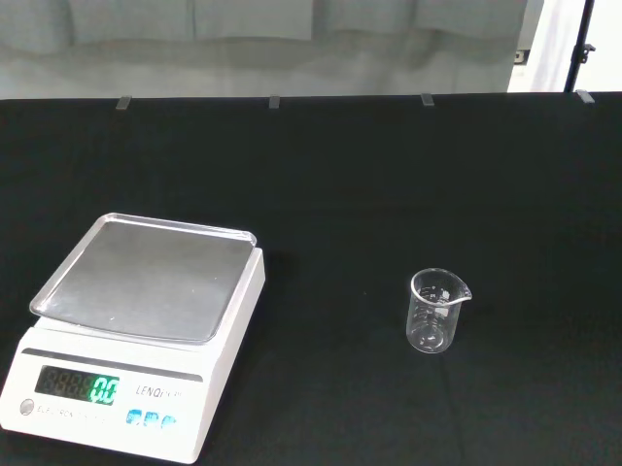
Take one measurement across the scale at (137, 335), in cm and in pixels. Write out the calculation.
Real size: about 24.8 cm
Opposite edges: (94, 447), (171, 222)
Size in pixels = sqrt((171 - 94)^2 + (447 - 222)^2) = 238 px
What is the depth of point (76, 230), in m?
0.766
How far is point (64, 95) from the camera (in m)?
1.156
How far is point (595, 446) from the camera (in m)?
0.547
